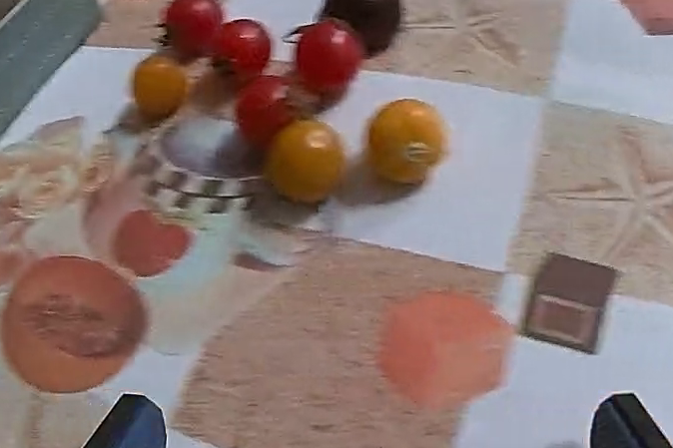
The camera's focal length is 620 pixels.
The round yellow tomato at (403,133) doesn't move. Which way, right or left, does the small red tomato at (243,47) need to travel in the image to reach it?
right
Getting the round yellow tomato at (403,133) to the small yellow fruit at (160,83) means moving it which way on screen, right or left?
left
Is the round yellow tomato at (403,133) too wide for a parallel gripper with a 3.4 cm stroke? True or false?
false
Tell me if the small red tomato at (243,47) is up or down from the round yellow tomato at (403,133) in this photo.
up
